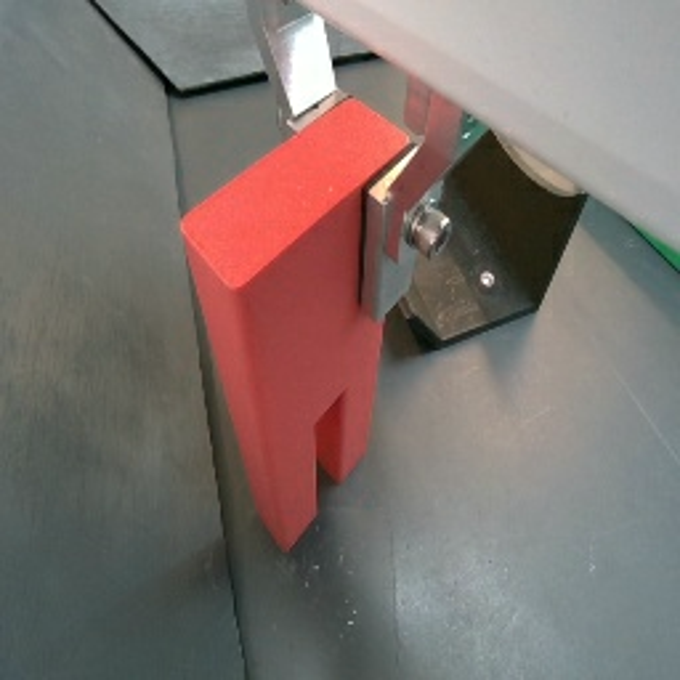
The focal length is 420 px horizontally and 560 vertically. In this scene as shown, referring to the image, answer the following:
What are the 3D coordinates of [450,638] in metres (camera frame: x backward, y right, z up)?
(-0.193, 0.055, -0.105)

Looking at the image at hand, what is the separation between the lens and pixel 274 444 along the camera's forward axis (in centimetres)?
15.5

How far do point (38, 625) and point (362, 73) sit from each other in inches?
17.05

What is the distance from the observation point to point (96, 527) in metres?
0.165

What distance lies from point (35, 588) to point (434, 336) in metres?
0.214

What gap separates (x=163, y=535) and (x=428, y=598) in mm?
127

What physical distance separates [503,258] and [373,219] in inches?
8.05

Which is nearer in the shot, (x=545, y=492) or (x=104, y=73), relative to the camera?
(x=545, y=492)

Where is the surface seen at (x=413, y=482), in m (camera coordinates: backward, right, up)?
(-0.229, 0.045, -0.059)

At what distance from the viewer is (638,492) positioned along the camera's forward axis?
22.5 centimetres

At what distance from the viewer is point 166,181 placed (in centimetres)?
32.8

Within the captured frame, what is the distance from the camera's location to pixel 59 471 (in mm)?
166

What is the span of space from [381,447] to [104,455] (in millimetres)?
141

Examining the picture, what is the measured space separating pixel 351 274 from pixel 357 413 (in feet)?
0.259

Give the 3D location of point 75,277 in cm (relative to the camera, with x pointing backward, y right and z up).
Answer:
(-21.8, -13.6, 2.5)

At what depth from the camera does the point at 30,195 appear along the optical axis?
8.83 inches

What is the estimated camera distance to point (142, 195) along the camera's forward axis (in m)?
0.296

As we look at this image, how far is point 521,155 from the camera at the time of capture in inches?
10.74

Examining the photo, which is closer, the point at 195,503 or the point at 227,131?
the point at 195,503

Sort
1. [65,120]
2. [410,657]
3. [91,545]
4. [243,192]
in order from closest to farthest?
[243,192] < [91,545] < [410,657] < [65,120]

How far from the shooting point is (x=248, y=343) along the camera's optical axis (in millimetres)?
117

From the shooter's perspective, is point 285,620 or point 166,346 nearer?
point 285,620

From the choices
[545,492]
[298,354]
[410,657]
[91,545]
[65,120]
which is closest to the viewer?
[298,354]
